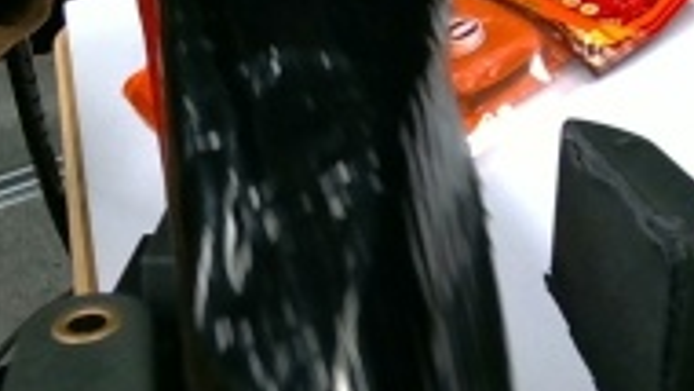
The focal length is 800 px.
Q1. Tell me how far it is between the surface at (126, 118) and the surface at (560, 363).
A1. 9.7 in

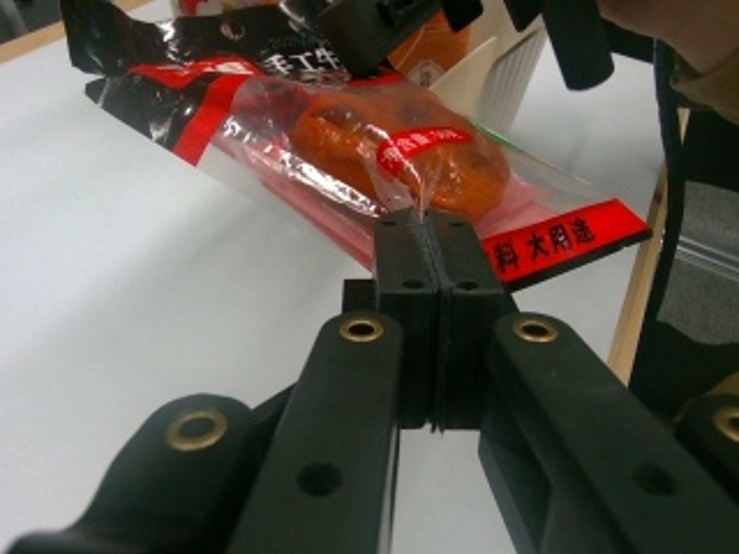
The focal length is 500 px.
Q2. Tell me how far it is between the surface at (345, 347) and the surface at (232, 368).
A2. 7.1 in

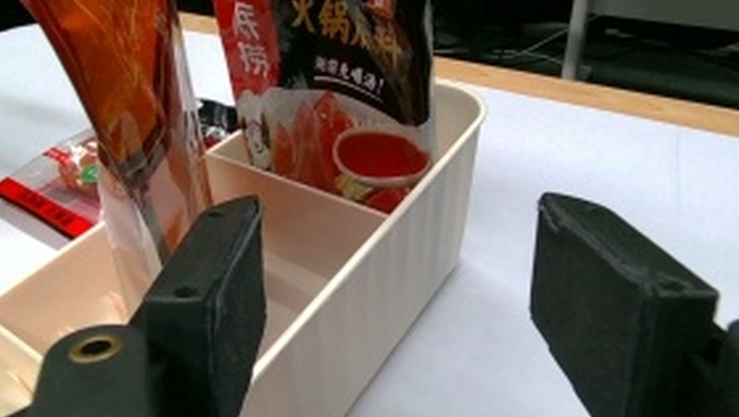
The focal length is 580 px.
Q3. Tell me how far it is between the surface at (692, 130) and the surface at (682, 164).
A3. 1.8 in

